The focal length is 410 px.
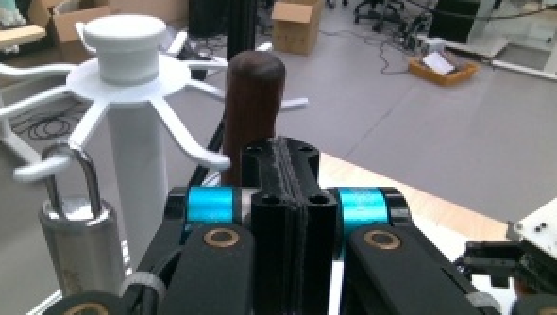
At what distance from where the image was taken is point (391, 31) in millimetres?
3835

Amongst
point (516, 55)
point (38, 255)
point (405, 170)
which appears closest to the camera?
point (38, 255)

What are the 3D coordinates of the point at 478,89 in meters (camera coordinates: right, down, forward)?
(1.330, -0.458, 2.884)

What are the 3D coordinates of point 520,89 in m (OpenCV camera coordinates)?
(1.629, -0.464, 2.946)

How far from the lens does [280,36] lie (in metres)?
3.169

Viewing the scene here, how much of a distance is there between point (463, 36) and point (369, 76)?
1.119 meters

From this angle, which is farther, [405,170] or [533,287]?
[405,170]

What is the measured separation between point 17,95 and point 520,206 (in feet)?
8.667

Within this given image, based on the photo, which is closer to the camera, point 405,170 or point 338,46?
point 405,170

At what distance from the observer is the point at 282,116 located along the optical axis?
2.345m

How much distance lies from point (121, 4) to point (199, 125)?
1.300 meters

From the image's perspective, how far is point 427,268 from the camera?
67 millimetres

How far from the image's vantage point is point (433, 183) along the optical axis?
1923 millimetres

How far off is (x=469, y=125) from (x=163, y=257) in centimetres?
260.9

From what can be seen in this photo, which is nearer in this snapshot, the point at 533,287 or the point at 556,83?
the point at 533,287

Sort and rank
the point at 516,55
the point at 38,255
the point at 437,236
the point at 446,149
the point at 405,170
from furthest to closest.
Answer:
the point at 516,55 → the point at 446,149 → the point at 405,170 → the point at 38,255 → the point at 437,236

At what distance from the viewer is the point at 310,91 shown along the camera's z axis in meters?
2.646

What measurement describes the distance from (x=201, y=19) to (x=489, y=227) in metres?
2.914

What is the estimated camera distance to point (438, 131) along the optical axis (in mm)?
2345

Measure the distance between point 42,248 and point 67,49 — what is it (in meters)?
1.104

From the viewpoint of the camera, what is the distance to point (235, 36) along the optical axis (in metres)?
1.501

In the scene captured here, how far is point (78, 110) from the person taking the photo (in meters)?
2.164

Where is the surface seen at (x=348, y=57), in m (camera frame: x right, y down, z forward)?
(0.523, -0.766, 3.193)
